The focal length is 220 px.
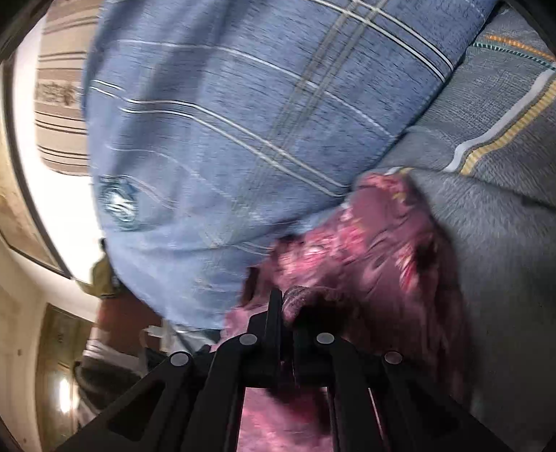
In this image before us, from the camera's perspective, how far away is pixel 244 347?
71 millimetres

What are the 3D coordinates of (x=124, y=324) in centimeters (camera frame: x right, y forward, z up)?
(-63.5, 68.7, -39.4)

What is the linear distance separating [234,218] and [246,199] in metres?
0.036

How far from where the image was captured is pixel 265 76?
0.154 meters

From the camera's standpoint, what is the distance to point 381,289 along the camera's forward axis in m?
0.087

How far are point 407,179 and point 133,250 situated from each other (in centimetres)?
54.0

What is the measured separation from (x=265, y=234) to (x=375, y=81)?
0.203 meters

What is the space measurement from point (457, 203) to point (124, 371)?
3.336ft

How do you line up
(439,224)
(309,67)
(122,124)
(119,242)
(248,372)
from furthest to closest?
(119,242) → (122,124) → (309,67) → (439,224) → (248,372)

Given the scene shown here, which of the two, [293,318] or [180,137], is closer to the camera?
[293,318]

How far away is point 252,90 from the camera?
0.544ft

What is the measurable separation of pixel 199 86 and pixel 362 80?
0.480 feet

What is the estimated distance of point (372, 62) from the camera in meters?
0.119

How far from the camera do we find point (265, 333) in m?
0.085

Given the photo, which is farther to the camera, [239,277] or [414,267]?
[239,277]

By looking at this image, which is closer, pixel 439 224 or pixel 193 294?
pixel 439 224

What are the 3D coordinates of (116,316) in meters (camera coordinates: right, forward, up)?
(-0.679, 0.694, -0.369)

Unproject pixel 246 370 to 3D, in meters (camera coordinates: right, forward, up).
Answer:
(-0.011, 0.066, -0.051)

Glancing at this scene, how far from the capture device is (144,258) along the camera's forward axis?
0.442 metres

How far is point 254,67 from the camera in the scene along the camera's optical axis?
0.494 feet

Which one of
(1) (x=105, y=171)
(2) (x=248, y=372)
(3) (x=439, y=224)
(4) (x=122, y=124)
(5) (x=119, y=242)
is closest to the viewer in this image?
(2) (x=248, y=372)

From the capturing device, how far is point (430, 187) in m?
0.103

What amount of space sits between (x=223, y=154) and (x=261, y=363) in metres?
0.202
